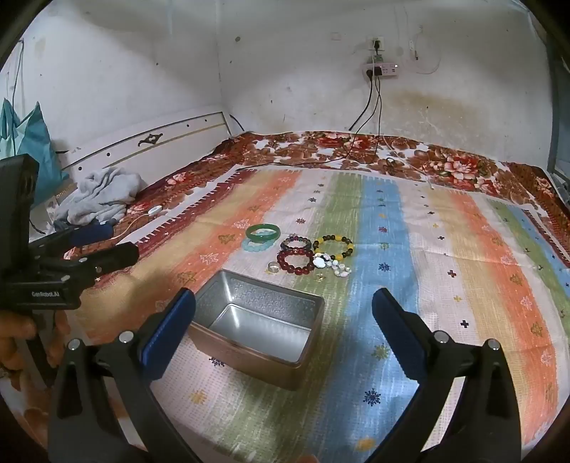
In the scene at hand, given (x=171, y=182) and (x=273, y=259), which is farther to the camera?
(x=171, y=182)

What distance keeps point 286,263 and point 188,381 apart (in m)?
0.254

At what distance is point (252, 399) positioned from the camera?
0.187 meters

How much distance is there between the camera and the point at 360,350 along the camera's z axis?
22.8 centimetres

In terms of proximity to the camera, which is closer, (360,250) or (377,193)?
(360,250)

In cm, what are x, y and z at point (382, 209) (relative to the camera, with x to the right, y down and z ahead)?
(25.2, -5.4, 52.7)

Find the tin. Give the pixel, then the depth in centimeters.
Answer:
(249, 360), 18.7 centimeters

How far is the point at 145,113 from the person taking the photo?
2.624ft

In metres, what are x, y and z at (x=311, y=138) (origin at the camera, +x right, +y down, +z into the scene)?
(0.144, -0.499, 1.112)

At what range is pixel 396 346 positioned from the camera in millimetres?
77

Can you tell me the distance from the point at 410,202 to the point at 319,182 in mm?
299

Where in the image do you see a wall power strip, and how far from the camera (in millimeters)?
[379,69], 754 millimeters

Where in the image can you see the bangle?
(263, 232)

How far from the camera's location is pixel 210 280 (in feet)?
0.864

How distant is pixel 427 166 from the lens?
786mm

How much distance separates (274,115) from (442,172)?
3.203ft

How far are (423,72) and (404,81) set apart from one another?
0.125 meters

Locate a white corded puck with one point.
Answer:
[154, 211]

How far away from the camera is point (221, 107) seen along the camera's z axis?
1229mm

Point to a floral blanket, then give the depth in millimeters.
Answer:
[445, 164], 754 millimeters

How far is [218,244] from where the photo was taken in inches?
17.64

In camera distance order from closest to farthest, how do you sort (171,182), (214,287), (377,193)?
(214,287) → (377,193) → (171,182)
